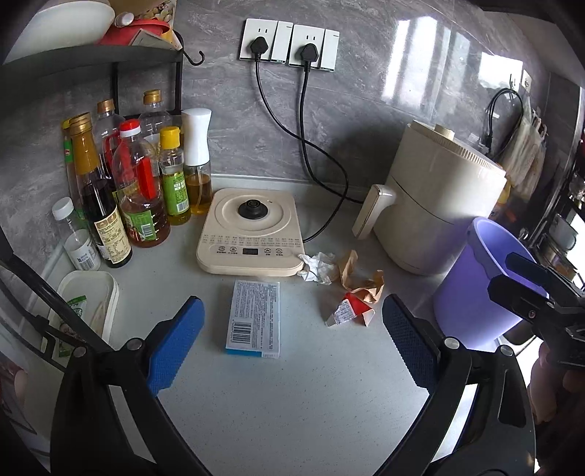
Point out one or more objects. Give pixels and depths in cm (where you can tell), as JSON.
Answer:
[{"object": "cord", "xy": [322, 183]}, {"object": "blue-edged box", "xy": [253, 319], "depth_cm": 26.2}, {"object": "white tissue", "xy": [316, 267], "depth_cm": 35.3}]

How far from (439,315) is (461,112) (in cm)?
48.8

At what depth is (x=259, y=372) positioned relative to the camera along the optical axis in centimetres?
22.9

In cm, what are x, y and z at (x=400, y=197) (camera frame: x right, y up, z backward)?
(19.1, 6.6, -35.9)

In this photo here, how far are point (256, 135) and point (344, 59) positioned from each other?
0.24 m

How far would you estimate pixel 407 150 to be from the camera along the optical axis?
0.34 metres

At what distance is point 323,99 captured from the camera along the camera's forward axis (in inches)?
15.07

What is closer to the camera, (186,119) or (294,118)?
(186,119)

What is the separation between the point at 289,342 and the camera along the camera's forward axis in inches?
10.53

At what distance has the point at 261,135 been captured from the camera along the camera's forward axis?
423 millimetres

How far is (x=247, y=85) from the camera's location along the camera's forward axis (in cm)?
35.2

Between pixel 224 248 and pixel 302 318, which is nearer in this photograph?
pixel 302 318

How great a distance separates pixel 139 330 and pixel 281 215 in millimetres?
314

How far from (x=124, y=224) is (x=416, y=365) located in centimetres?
42.7

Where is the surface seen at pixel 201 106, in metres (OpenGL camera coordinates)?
(-0.178, 0.252, -0.366)

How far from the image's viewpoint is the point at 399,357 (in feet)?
0.85

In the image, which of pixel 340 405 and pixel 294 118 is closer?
pixel 340 405

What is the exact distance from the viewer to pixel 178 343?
0.255ft
